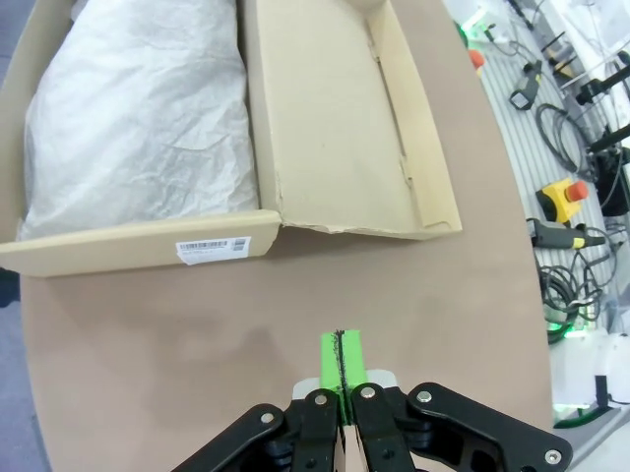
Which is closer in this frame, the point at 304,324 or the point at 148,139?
the point at 148,139

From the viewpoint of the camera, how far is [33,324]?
0.250m

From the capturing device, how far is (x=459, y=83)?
46.4cm

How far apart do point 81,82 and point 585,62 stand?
3.798 feet

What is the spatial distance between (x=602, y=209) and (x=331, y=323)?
86.5 centimetres

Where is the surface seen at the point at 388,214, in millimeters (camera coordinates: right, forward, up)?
(65, 325, 26)

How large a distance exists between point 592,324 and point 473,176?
401mm

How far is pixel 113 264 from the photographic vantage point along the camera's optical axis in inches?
9.79

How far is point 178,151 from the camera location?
0.248m

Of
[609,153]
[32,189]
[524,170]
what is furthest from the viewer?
[609,153]

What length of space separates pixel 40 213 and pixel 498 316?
475 mm

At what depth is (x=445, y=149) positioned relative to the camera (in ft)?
1.390

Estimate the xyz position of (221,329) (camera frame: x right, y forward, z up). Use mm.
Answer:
(-85, 303, -77)

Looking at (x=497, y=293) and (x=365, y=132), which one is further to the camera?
(x=497, y=293)

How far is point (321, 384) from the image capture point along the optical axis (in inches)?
4.55

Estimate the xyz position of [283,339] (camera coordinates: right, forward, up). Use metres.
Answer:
(-0.031, 0.316, -0.088)

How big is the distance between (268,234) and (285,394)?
0.530ft

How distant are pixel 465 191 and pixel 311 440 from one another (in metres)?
0.398

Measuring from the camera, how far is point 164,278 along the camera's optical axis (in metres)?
0.297

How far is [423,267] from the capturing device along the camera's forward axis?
14.73 inches

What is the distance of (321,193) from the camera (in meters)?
0.243

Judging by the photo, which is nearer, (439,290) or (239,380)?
(239,380)

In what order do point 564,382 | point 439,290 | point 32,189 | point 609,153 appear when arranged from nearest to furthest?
point 32,189 → point 439,290 → point 564,382 → point 609,153
